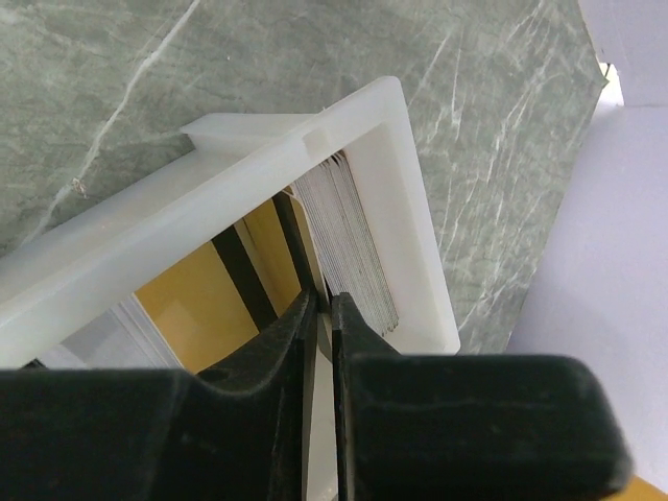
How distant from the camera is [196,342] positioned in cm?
18.3

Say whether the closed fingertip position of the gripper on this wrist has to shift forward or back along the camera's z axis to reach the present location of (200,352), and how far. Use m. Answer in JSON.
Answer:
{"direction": "forward", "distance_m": 0.035}

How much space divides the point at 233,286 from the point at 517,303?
30.8cm

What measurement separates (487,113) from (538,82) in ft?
0.238

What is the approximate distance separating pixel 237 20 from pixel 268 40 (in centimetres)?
1.5

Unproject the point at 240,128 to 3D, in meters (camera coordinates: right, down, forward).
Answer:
(-0.033, -0.039, 0.135)

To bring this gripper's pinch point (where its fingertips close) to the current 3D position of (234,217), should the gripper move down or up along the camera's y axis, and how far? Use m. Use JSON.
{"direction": "up", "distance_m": 0.024}

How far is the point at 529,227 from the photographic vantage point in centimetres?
37.5

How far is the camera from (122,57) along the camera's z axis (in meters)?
0.139

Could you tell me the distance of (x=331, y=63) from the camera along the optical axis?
19.4cm

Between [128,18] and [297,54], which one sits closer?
[128,18]

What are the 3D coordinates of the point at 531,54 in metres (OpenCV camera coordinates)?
(0.143, -0.145, 0.305)

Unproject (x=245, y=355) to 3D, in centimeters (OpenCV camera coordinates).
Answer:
(-2.0, 2.3, 8.6)

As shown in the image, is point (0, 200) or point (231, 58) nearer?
point (0, 200)

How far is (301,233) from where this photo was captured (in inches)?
5.69

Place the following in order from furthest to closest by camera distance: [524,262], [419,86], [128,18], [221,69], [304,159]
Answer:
1. [524,262]
2. [419,86]
3. [221,69]
4. [128,18]
5. [304,159]

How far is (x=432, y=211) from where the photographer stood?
273 mm

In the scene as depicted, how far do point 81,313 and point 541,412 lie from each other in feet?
0.296

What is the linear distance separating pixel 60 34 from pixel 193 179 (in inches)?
2.34

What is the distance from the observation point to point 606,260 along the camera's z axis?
42.2cm

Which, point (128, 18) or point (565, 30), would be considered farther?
point (565, 30)

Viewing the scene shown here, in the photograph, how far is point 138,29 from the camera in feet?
0.459

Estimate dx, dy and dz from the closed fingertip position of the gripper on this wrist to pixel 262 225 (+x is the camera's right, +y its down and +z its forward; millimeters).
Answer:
(-29, -26, 16)

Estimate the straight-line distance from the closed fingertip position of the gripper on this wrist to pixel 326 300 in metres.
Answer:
0.005

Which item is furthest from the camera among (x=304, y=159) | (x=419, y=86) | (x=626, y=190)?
(x=626, y=190)

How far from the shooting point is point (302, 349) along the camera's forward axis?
0.295 feet

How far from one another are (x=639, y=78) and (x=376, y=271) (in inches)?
16.41
